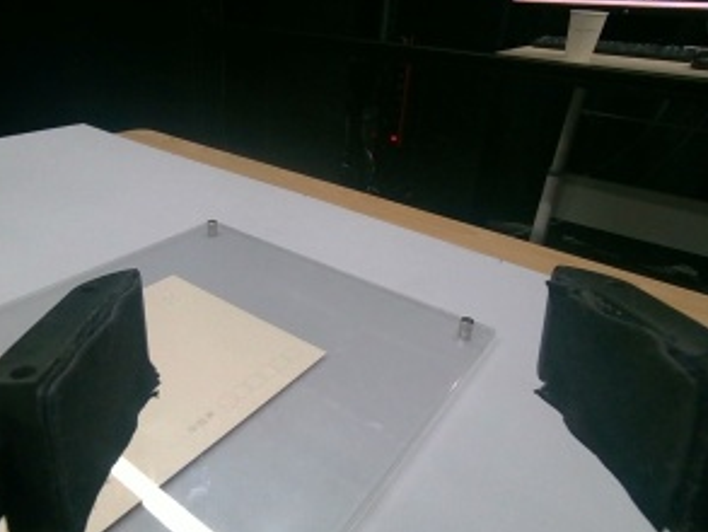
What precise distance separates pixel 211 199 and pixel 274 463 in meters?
0.323

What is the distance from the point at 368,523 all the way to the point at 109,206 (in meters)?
0.369

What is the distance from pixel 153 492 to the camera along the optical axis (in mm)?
207

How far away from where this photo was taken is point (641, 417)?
7.9 centimetres

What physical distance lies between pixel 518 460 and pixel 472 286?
0.166 meters

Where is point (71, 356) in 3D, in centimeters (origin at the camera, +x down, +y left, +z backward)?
(1.2, 3.8, -6.6)

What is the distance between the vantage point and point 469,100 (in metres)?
1.768

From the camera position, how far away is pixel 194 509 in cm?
20.3

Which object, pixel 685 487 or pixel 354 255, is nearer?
pixel 685 487

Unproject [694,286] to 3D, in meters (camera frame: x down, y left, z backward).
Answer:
(0.068, -1.124, -1.870)

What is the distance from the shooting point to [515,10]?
59.45 inches

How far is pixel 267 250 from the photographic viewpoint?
0.410 m

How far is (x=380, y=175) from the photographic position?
209.0 cm

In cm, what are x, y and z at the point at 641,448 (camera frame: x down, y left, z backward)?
(2.6, -4.1, -8.0)

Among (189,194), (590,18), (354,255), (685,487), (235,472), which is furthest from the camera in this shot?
(590,18)

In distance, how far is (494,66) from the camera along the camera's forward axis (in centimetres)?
106.3

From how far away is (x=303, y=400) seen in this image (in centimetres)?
26.6

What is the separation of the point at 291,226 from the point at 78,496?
39.9cm

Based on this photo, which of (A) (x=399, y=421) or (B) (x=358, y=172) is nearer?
(A) (x=399, y=421)

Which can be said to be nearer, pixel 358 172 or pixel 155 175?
pixel 155 175

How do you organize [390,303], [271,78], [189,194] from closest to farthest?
[390,303] < [189,194] < [271,78]

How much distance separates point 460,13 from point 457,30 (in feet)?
0.154

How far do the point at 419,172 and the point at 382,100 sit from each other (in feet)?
1.004
